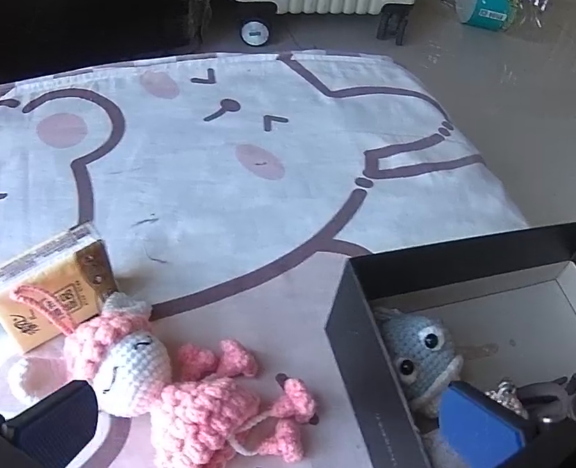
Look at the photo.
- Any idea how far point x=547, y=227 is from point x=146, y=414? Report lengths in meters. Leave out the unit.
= 0.274
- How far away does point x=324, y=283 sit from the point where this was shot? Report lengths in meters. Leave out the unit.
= 0.341
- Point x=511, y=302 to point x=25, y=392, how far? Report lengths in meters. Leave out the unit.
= 0.315
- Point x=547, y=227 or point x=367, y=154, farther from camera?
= point x=367, y=154
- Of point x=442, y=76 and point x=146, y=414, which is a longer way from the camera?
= point x=442, y=76
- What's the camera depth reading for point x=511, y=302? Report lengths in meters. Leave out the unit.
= 0.346
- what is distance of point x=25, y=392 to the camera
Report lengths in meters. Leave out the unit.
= 0.222
